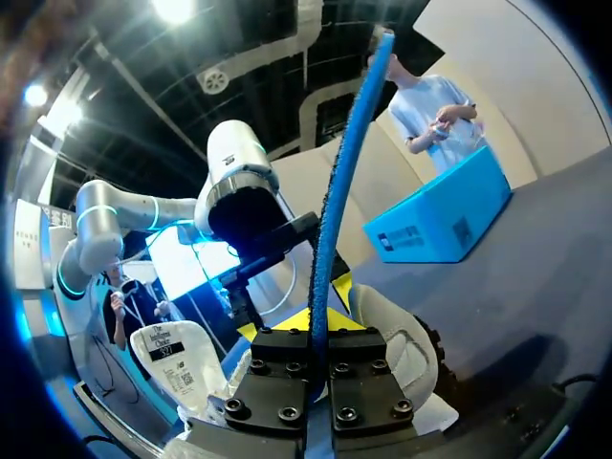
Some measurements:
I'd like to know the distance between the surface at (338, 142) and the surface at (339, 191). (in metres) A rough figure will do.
2.3 m
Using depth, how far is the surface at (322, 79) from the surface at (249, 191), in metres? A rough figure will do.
4.5 m
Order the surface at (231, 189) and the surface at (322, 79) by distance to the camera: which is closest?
The surface at (231, 189)
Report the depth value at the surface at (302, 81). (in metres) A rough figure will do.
3.2 m
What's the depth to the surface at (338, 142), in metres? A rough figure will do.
2.2 m
